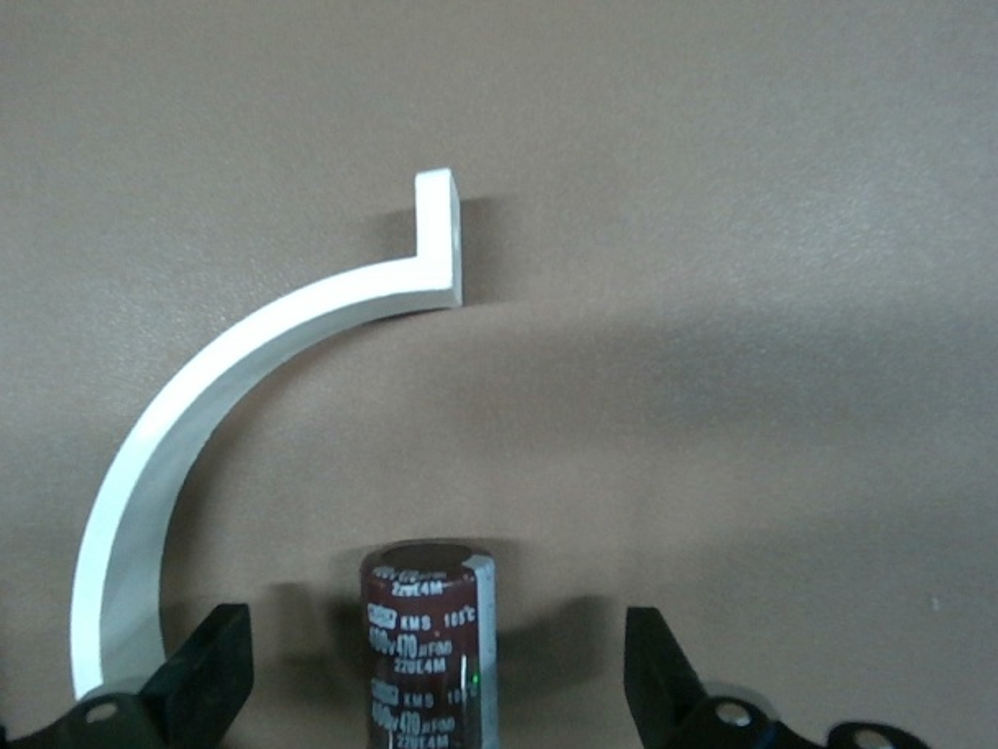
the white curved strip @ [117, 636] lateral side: Left.
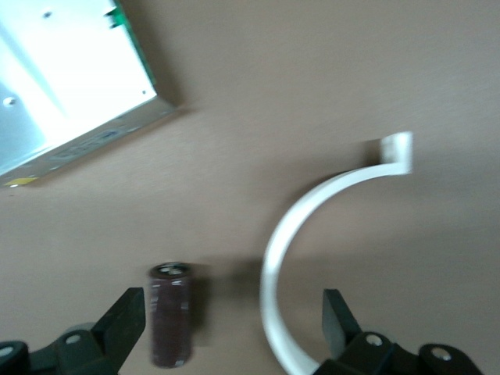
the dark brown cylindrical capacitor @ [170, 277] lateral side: Left.
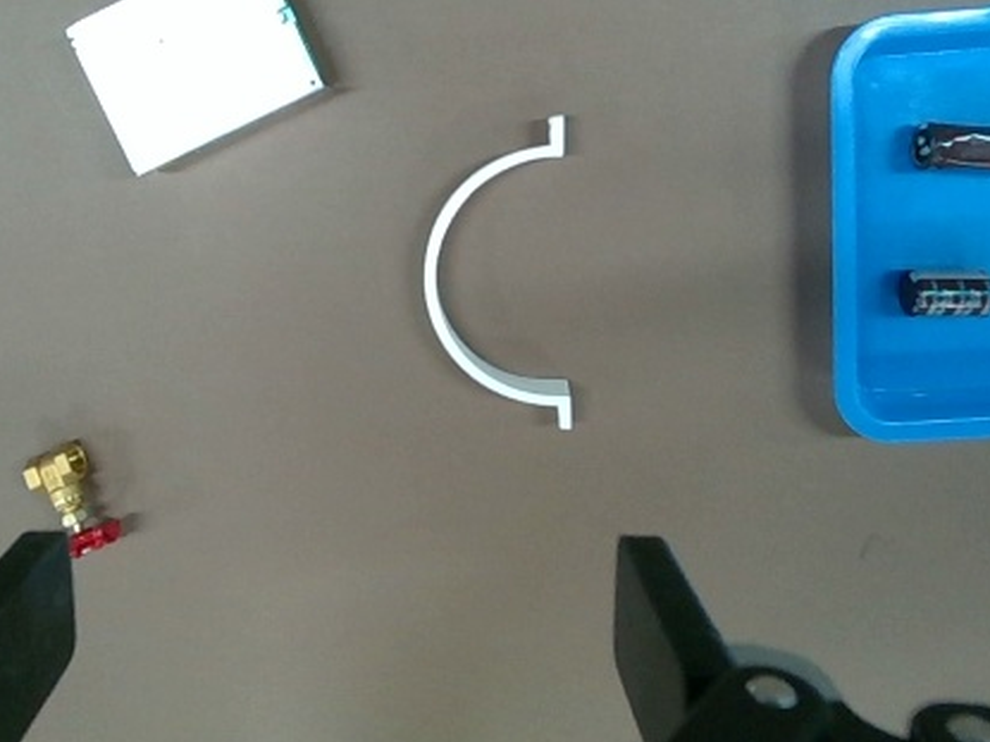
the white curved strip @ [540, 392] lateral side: Right.
